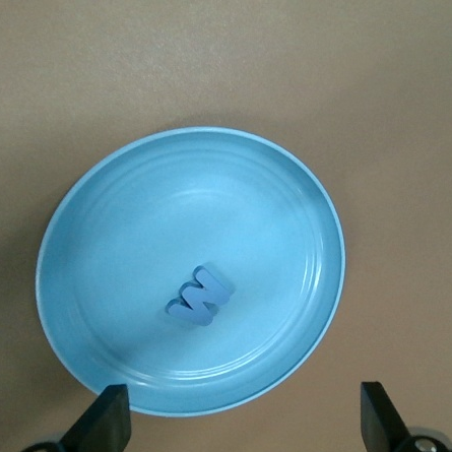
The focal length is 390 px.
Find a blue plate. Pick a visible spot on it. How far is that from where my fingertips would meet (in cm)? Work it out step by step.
Where the fingertips would meet: pixel (246, 388), depth ≈ 16.4 cm
Blue plate: pixel (190, 276), depth ≈ 27.0 cm
Forward = object depth - fingertip depth = 27.0 - 16.4 = 10.6 cm
Right of the fingertips ≈ -4.5 cm
Down from the fingertips ≈ -3.8 cm
Straight-line distance = √(forward² + right² + down²) = √(10.6² + (-4.5)² + (-3.8)²) = 12.1 cm
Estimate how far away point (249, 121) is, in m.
0.259
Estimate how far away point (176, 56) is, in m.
0.234
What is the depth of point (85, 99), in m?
0.224
